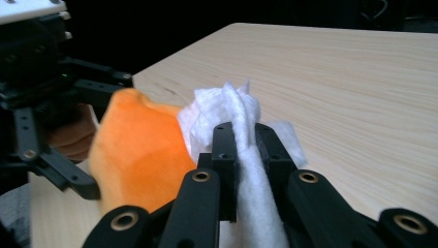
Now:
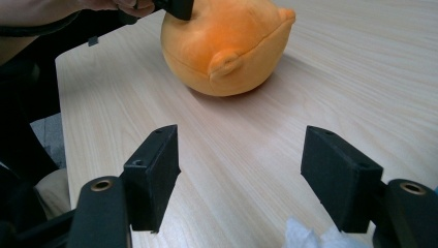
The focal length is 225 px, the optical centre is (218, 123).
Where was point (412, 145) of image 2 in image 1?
hidden
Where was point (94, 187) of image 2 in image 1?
on the gripper
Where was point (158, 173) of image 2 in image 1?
on the gripper
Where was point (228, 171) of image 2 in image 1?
out of view
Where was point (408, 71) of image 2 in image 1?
[383, 127]
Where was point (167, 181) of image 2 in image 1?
on the gripper
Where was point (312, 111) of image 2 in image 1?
hidden
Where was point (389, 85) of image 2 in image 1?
[369, 143]
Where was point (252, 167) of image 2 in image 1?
out of view
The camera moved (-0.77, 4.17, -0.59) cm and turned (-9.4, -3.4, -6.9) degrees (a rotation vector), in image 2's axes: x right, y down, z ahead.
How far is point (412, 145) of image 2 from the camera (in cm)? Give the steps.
Match in image 1: hidden, so can't triangulate
Estimated depth ~ 17.7 cm
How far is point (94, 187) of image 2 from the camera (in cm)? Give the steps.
Match in image 1: it moves with the camera, so can't triangulate
Estimated depth ~ 6.3 cm
